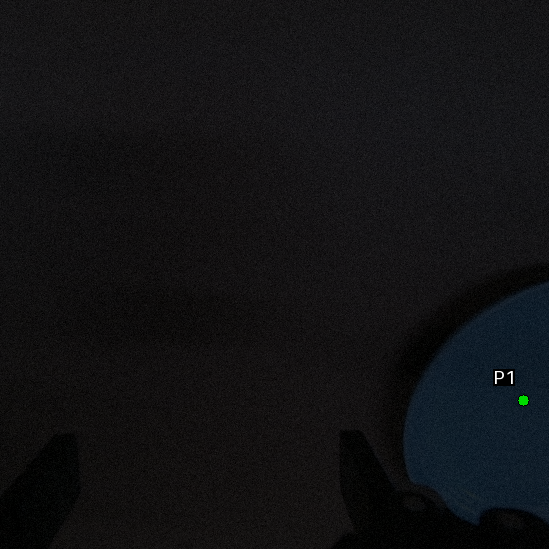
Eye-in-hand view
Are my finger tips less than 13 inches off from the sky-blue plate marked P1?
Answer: yes
